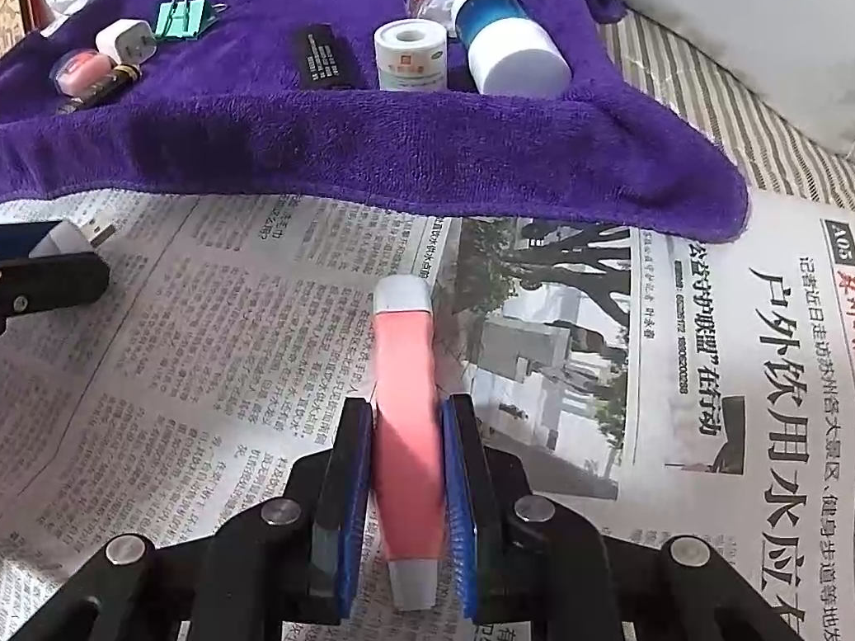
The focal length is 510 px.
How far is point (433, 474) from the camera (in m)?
0.108
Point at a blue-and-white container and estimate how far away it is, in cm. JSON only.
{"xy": [514, 56], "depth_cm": 16.4}
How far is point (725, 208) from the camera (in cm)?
14.5
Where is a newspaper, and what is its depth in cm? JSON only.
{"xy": [157, 410], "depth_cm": 13.2}
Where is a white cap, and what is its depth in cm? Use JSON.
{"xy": [399, 291], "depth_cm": 13.7}
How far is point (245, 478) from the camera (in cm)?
12.0
